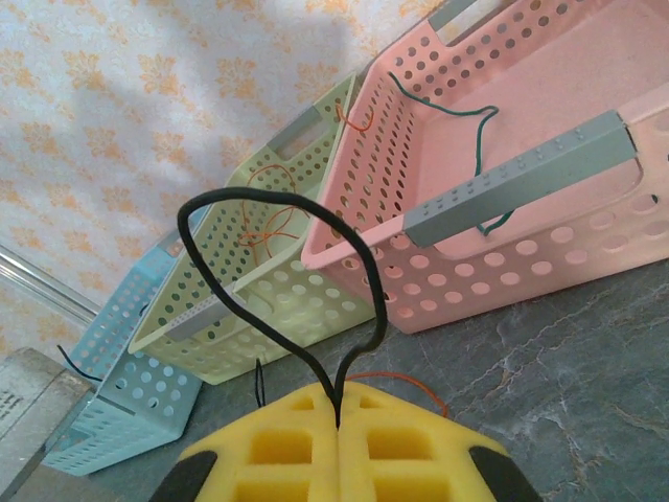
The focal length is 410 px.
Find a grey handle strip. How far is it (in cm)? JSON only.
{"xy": [600, 143], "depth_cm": 12.4}
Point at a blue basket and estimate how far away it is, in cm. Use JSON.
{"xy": [140, 407], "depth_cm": 32.5}
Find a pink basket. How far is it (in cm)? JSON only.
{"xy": [572, 70], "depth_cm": 30.0}
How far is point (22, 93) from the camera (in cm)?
51.5
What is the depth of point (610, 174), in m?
0.21
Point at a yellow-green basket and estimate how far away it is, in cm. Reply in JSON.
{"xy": [294, 298], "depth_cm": 26.2}
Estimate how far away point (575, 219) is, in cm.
15.8
